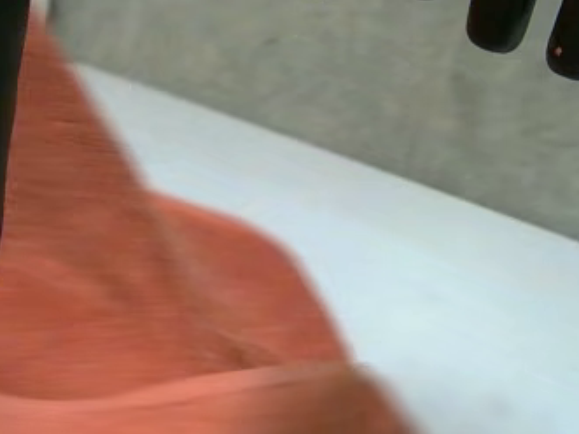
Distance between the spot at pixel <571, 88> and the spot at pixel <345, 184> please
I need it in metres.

My estimate is 0.230 metres.

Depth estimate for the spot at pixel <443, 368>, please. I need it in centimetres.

Roughly 47.1 centimetres.

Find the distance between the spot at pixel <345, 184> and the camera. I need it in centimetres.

The camera is 69.8 centimetres from the spot at pixel <345, 184>.

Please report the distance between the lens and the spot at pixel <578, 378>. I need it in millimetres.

I'd estimate 476 millimetres.

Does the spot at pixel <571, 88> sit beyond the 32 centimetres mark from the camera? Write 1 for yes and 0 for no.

1

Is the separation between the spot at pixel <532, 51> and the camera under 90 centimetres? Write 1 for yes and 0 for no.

1

